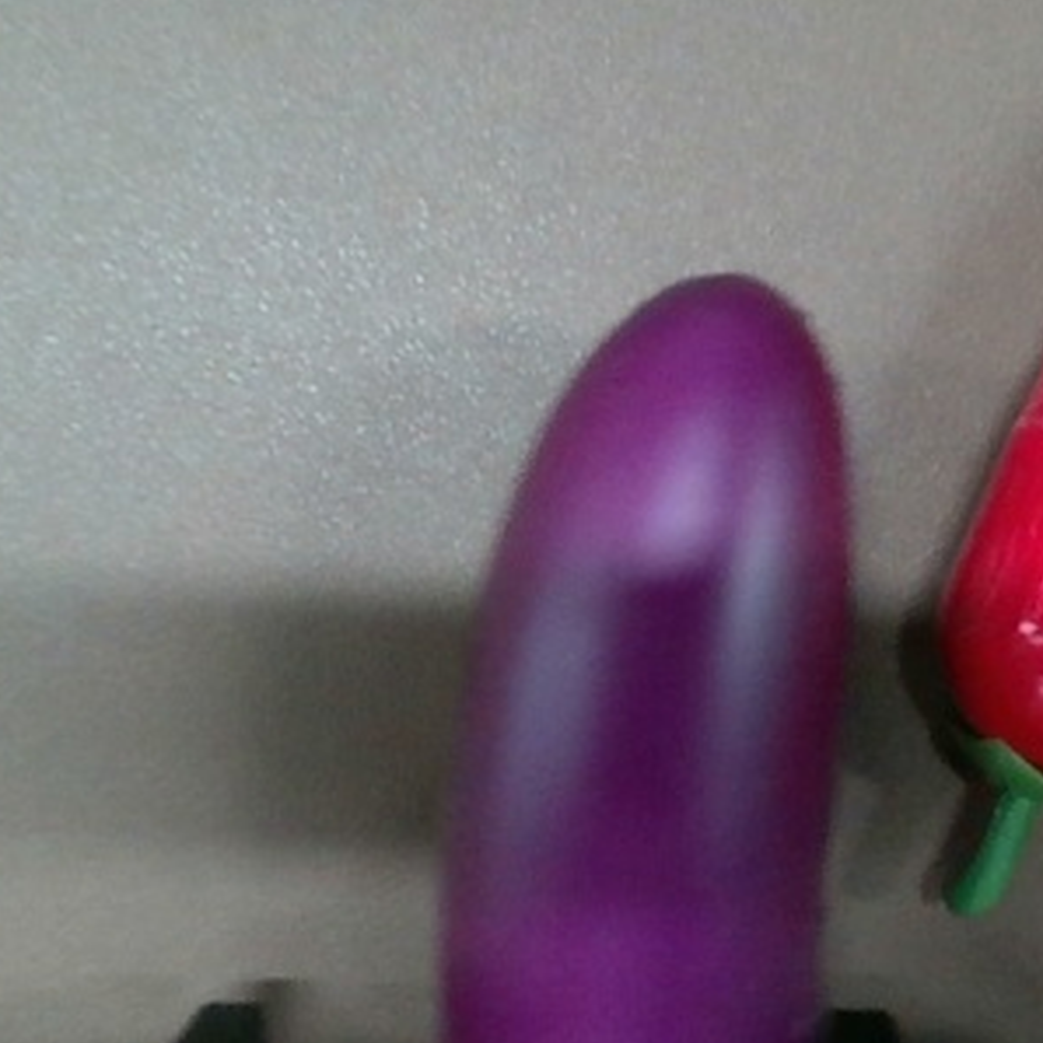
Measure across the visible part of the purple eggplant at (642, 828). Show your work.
Actual size ≈ 3.8 cm
Opposite edges: (452, 819), (823, 837)
Apparent size = √((823 - 452)² + (837 - 819)²) = 371 px
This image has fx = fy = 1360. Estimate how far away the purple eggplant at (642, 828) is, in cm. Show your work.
Distance = focal length · actual size / apparent size = 1360 · 3.8 / 371 = 13.9 cm
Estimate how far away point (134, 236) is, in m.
0.154
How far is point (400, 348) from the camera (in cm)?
15.8
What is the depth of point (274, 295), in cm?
15.6
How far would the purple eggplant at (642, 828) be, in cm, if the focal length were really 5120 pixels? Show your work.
Distance = focal length · actual size / apparent size = 5120 · 3.8 / 371 = 52.4 cm
